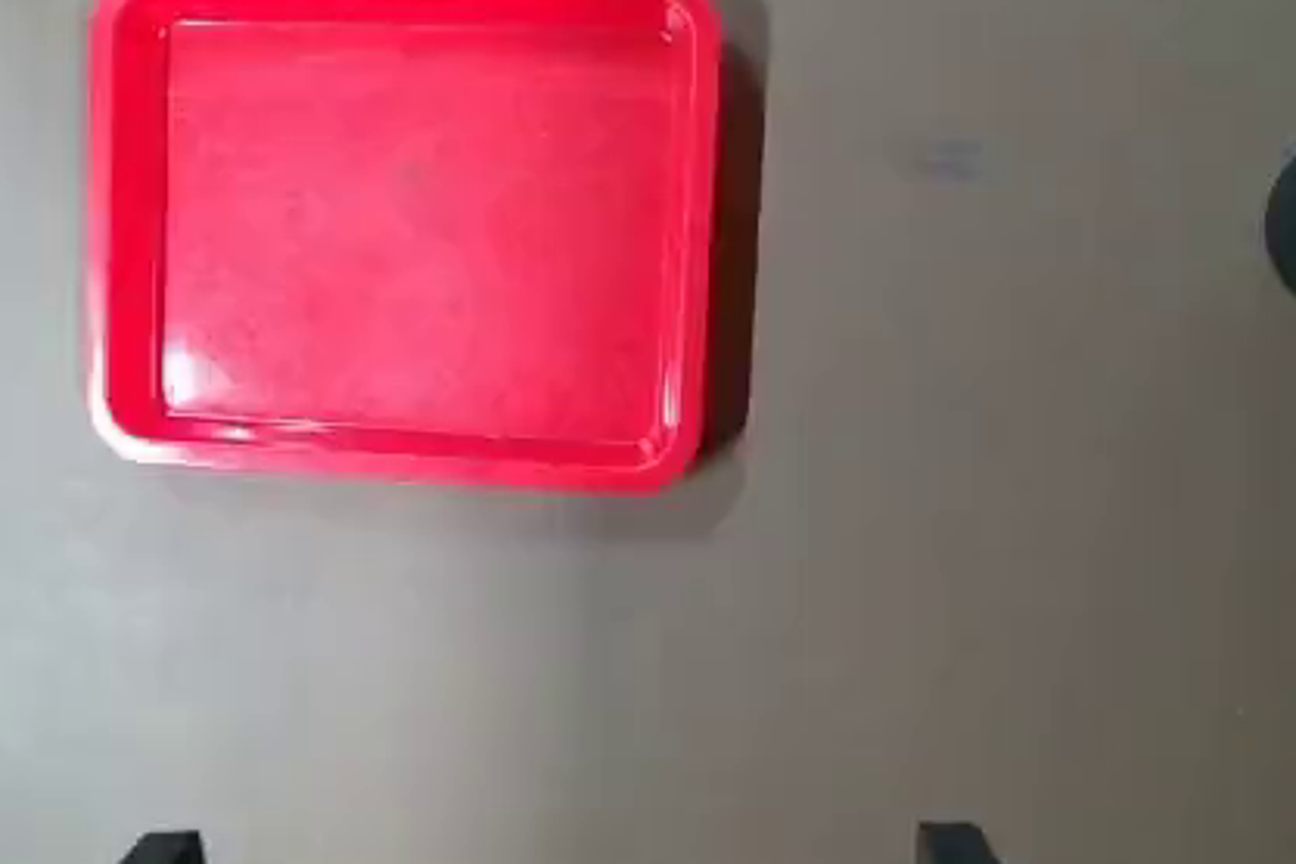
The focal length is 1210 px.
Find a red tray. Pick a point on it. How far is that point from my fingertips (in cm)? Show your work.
Where the fingertips would meet: pixel (572, 837), depth: about 15.6 cm
Red tray: pixel (402, 194), depth: about 64.7 cm
Ahead = object depth - fingertip depth = 64.7 - 15.6 = 49.1 cm
Right of the fingertips: about -11.8 cm
Down from the fingertips: about -17.4 cm
Total distance = sqrt(ahead^2 + right^2 + down^2) = sqrt(49.1^2 + (-11.8)^2 + (-17.4)^2) = 53.4 cm
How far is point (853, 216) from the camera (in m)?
0.625
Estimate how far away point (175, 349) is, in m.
0.667
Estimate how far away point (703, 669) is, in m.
0.651
